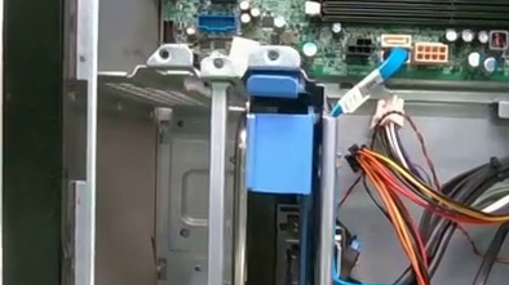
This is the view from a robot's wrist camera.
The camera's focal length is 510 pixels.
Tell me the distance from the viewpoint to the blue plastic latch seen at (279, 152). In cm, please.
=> 17.1 centimeters
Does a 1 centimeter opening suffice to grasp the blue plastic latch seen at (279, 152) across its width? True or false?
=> False
